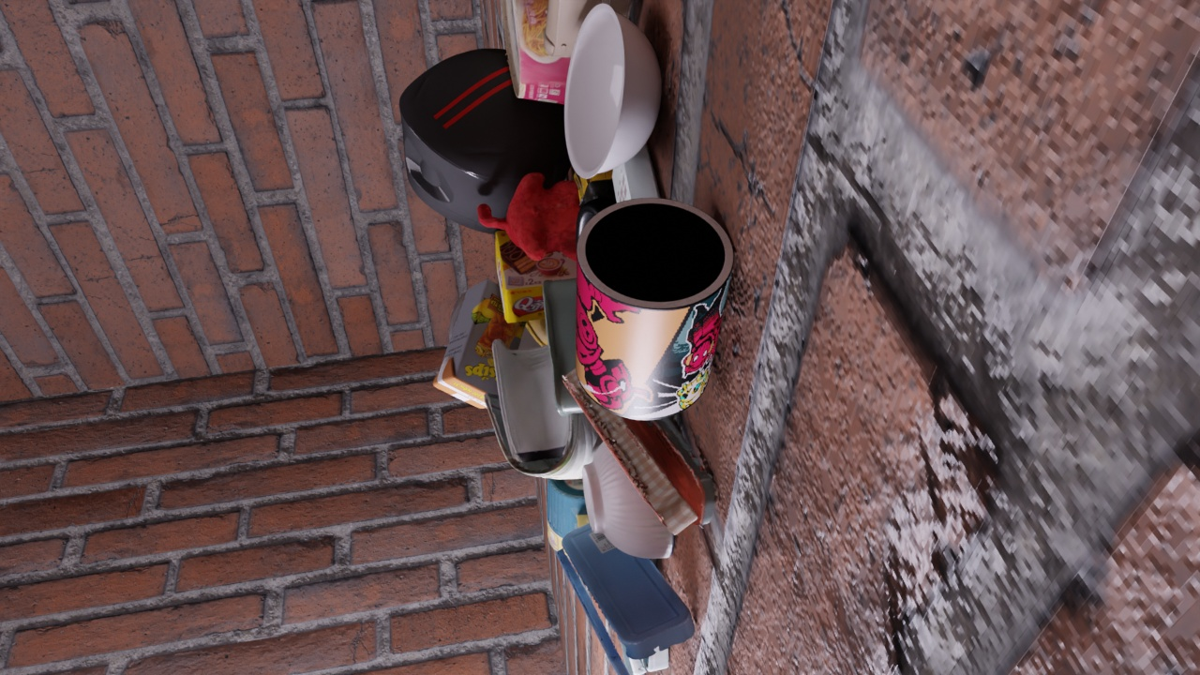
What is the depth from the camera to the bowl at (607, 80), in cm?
56.9
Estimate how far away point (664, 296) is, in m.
0.454
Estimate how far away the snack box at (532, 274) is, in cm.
91.7
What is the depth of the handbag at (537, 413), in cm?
89.9
